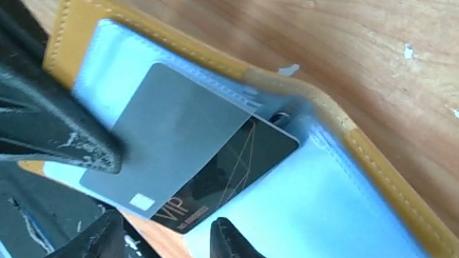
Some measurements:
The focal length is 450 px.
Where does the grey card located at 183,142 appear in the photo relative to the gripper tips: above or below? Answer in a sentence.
The grey card located at 183,142 appears above the gripper tips in the photo.

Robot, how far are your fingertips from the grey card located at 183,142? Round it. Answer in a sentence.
The grey card located at 183,142 is located 0.03m from the end effector's fingertips.

